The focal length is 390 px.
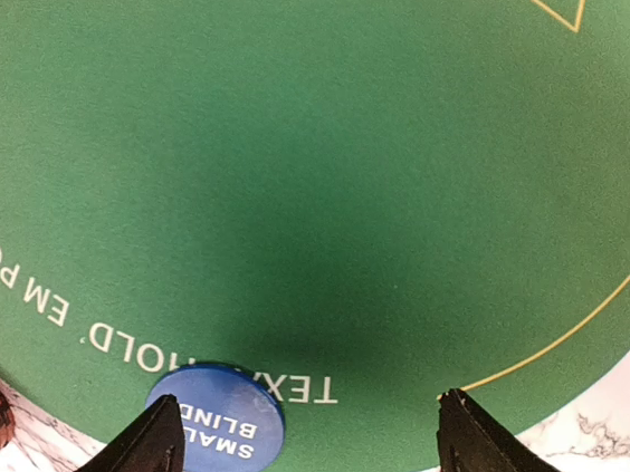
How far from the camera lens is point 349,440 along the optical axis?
0.12 meters

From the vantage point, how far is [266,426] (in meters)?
0.12

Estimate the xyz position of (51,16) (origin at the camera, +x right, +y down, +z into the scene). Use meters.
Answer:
(-0.089, -0.074, 0.094)

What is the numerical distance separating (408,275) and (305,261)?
0.03 meters

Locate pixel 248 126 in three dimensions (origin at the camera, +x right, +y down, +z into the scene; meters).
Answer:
(-0.019, -0.031, 0.106)

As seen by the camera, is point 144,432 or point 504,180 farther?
point 504,180

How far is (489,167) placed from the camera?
11.3 centimetres

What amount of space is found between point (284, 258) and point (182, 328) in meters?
0.04

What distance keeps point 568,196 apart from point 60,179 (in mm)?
172

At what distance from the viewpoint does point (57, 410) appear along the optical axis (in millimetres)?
116

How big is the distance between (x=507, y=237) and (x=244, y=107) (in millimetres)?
93

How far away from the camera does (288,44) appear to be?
103mm

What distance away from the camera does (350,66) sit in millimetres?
105

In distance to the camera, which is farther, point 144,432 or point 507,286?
point 507,286

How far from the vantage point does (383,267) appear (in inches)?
4.53

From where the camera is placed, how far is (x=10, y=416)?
0.381 feet

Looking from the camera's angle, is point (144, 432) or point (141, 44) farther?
point (141, 44)

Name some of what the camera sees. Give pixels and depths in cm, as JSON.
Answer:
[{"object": "blue round button", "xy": [217, 435], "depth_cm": 11.7}]
